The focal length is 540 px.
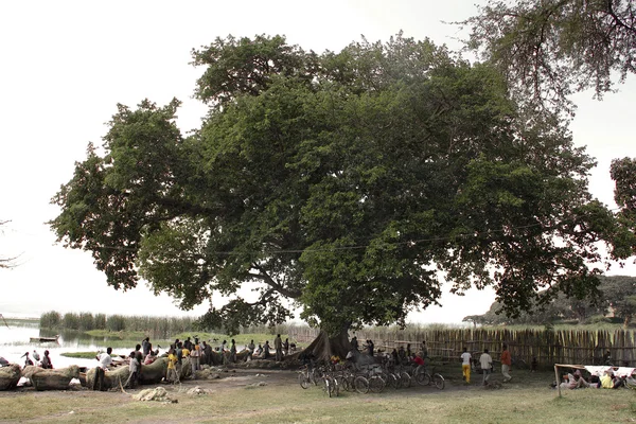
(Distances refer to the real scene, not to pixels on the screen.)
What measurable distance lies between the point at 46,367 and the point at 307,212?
12.5 meters

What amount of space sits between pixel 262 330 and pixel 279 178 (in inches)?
1563

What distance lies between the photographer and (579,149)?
25.4 m

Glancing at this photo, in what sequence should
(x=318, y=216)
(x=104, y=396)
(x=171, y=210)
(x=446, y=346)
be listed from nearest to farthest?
(x=104, y=396) < (x=318, y=216) < (x=171, y=210) < (x=446, y=346)

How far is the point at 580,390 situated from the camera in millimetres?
17422

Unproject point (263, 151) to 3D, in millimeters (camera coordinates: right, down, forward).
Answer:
(-2324, -2595, 22781)

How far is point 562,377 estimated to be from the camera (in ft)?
70.1

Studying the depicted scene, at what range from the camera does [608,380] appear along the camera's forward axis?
17.8 meters

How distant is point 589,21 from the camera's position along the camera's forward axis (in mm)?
11930

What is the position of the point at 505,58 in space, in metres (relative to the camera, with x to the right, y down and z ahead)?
(4.39, -3.59, 12.55)

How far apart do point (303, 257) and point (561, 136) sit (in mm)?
13786

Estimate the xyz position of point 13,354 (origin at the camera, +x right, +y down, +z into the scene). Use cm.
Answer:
(-1917, 897, 3366)

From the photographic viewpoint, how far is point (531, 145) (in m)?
25.3

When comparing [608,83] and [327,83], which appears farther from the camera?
[327,83]

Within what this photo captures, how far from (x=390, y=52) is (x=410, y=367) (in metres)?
14.1

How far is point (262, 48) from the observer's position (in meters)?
26.2

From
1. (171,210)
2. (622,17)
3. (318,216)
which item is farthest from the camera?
(171,210)

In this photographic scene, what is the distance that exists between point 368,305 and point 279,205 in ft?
18.5

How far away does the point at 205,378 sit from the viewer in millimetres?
23031

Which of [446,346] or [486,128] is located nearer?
[486,128]

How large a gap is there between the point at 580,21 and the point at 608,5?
65 cm

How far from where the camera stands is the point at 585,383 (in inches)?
725
